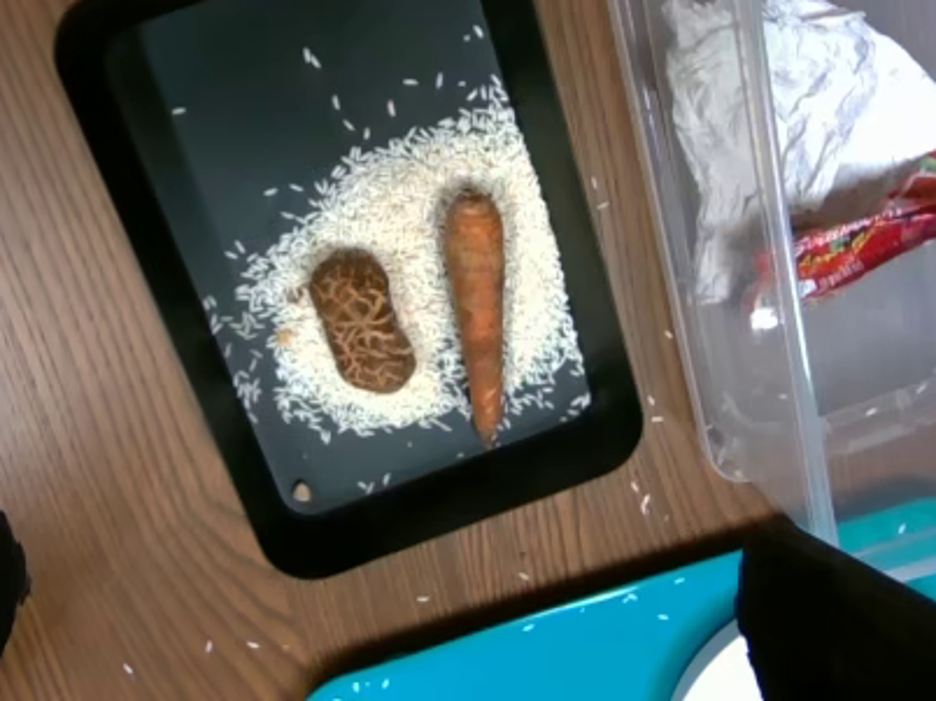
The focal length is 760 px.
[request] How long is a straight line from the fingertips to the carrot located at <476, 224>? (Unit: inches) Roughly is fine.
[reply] 10 in away.
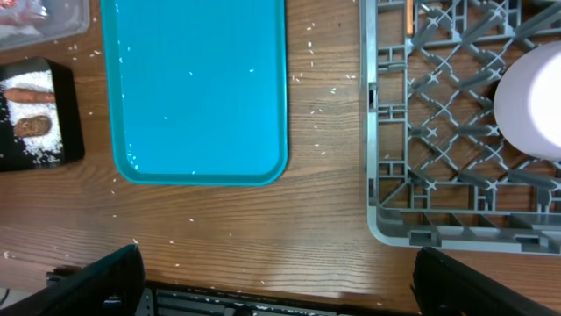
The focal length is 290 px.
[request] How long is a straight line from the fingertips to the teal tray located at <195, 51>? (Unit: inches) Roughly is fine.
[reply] 16 in away.
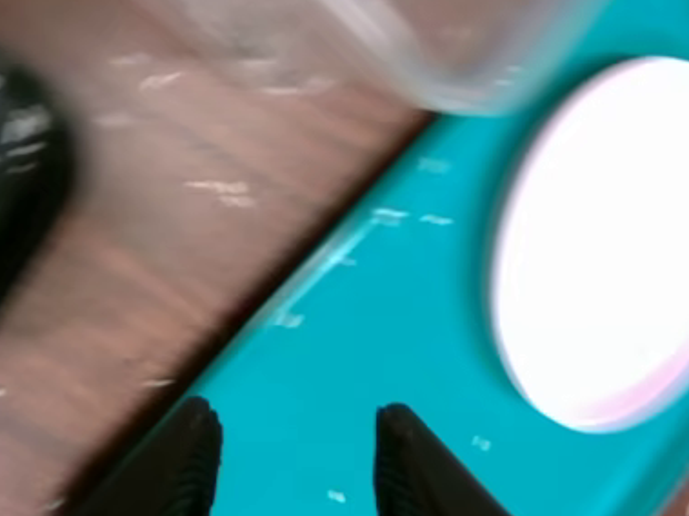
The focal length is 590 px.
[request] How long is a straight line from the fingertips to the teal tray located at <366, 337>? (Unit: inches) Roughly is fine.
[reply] 6 in away.
